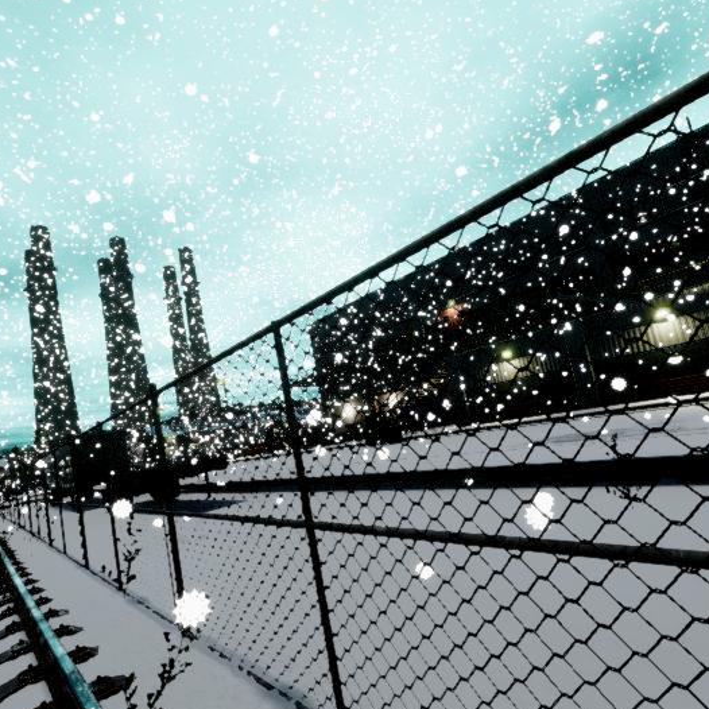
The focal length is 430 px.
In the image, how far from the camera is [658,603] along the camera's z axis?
3.45 metres

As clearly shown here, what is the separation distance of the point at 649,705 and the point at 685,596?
2.05 metres

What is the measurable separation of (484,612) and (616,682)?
1.26 meters

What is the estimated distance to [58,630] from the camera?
11.8 ft

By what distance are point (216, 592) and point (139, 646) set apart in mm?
1331

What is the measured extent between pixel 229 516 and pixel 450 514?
5.74 meters

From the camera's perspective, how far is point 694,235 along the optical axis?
27626mm

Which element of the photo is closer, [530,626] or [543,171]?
[543,171]

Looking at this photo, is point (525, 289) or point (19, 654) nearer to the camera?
point (19, 654)

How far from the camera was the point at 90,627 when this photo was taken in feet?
12.0

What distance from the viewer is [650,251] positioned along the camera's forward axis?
29.2m

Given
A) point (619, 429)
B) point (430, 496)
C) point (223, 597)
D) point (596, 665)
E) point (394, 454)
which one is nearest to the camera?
point (596, 665)

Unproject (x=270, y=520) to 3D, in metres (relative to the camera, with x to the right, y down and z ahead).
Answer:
(-0.47, 0.94, 2.33)

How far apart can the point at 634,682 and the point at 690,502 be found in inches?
195

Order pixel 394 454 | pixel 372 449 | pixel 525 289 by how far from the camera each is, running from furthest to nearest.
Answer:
pixel 525 289 → pixel 372 449 → pixel 394 454

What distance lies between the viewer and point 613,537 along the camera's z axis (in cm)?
509

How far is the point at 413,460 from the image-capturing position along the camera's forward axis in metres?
13.3

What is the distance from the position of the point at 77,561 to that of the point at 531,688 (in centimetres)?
767

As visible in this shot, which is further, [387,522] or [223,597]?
[387,522]

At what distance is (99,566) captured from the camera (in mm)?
6490

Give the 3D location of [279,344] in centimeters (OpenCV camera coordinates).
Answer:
(-39, -4, 223)

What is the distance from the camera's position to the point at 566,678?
2.21 meters

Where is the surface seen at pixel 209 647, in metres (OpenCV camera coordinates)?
(-1.09, 2.20, 3.03)
